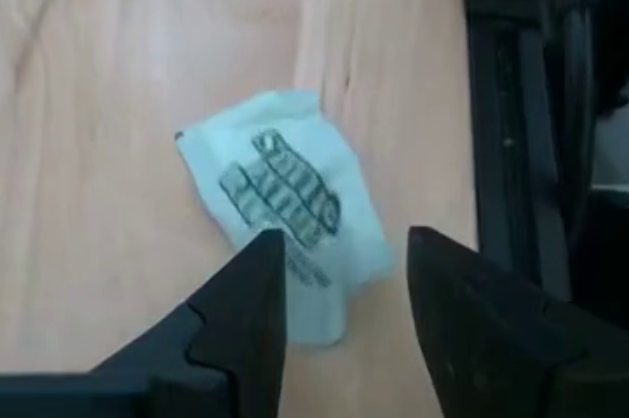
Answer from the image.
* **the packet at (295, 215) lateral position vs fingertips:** 0.4 in left
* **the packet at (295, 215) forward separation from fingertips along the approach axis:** 0.3 in
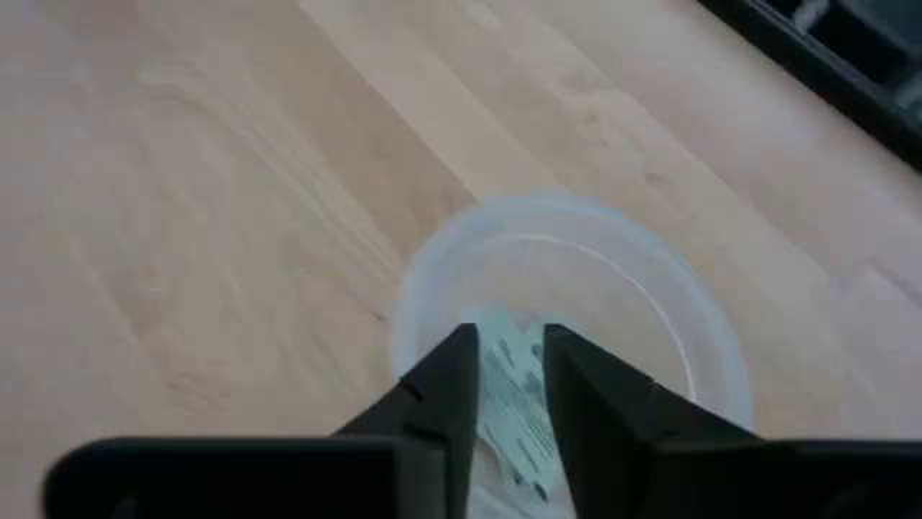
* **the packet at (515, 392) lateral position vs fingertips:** 0.3 in right
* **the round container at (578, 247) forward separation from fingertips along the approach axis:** 4.4 in
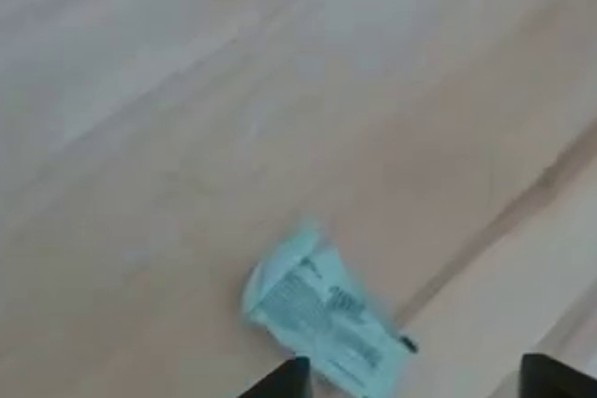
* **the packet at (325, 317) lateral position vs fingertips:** 0.8 in left
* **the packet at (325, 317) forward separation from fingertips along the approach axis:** 2.5 in
